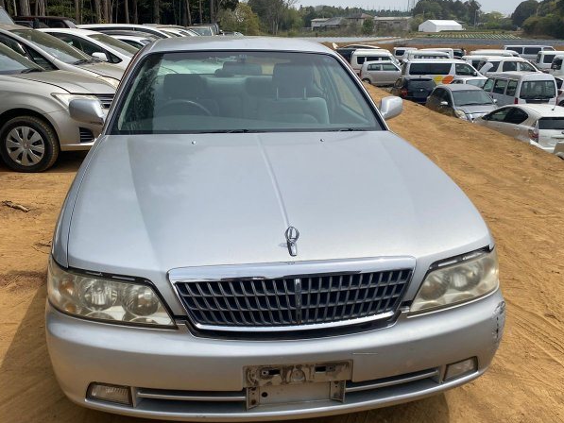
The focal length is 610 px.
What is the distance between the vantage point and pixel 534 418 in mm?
2991

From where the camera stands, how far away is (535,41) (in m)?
70.3

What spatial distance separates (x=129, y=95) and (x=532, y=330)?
9.74 ft

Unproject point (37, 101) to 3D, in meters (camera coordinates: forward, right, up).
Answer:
(7.20, -2.88, 1.29)

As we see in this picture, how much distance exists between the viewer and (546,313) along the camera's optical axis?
163 inches

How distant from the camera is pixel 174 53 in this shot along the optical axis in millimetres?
4236

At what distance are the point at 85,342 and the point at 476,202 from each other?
546 cm

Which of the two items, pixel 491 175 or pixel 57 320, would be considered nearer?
pixel 57 320

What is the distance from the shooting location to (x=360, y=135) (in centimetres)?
377

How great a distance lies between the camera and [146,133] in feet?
12.2

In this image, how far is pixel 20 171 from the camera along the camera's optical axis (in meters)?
7.37

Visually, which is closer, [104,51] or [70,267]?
[70,267]

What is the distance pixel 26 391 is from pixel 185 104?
1.93 meters

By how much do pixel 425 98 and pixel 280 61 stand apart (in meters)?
19.0

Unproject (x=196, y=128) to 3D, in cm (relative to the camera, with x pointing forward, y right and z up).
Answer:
(376, -52, 51)

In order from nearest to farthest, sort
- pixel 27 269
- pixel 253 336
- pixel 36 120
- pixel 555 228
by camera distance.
pixel 253 336 → pixel 27 269 → pixel 555 228 → pixel 36 120

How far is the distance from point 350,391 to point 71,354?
1116 mm

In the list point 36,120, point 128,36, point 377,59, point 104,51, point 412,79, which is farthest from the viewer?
point 377,59

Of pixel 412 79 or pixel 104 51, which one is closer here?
pixel 104 51

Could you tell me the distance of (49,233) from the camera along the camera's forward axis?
536 centimetres

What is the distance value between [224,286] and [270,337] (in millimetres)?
263

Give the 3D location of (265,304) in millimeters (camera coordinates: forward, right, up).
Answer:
(2338, -62, -356)

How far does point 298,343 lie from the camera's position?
2.33 metres
